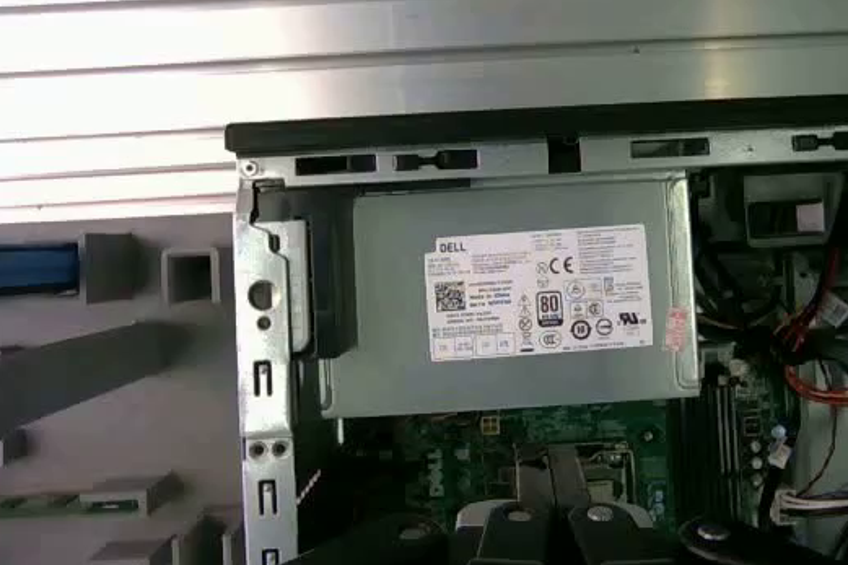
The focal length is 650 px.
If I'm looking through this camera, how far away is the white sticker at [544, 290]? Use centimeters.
roughly 22.3 centimeters
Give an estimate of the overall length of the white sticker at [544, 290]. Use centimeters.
roughly 7.7 centimeters
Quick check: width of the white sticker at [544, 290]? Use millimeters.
roughly 42 millimeters
